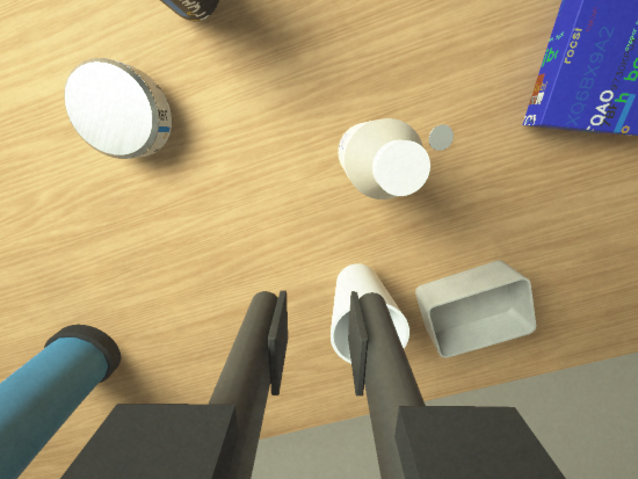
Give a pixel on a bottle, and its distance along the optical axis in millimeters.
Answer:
(392, 161), 166 millimeters

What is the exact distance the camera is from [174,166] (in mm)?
330

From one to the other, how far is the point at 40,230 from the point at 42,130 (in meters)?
0.117

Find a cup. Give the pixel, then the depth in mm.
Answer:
(363, 284), 302 mm

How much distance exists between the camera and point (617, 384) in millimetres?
1306

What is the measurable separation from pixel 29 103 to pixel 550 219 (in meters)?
0.578

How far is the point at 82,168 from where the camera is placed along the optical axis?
0.332 metres

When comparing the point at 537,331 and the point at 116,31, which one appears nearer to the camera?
the point at 116,31

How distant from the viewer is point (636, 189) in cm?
33.5

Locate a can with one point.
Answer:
[117, 108]

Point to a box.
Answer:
[613,52]

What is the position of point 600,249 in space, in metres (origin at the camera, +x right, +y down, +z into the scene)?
(0.344, 0.015, 0.360)

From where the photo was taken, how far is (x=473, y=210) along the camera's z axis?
34.4 centimetres

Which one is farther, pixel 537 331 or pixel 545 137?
pixel 537 331

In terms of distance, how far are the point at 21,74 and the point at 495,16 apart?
0.459m

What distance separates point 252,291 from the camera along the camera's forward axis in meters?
0.382

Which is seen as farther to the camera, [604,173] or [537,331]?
[537,331]

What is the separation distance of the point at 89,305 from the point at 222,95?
32.0 centimetres

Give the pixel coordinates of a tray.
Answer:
(478,310)

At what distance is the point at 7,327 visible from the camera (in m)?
0.402

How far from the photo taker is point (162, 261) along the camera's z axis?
368 millimetres

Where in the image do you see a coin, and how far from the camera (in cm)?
(441,137), 31.7 cm

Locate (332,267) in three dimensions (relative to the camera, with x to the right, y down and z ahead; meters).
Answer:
(0.016, 0.037, 0.369)
